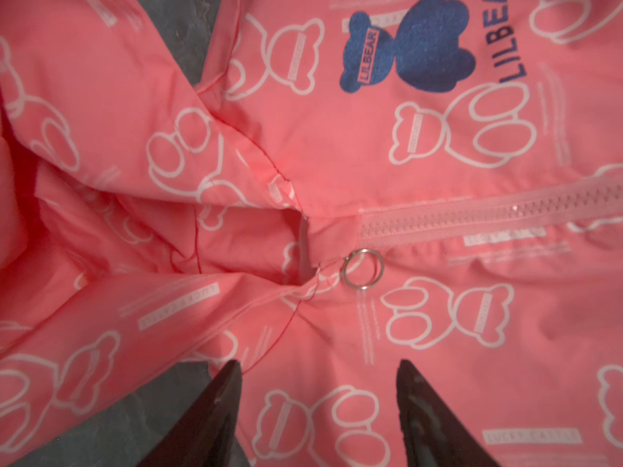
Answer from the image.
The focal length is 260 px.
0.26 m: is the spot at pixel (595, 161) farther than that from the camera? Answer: No
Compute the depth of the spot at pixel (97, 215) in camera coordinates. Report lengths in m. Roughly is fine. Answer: 0.16 m
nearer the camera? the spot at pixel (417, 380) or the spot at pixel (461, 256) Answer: The spot at pixel (417, 380)
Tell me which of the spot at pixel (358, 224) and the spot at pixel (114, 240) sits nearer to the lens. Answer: The spot at pixel (358, 224)
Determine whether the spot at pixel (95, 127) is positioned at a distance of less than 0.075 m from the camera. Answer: No
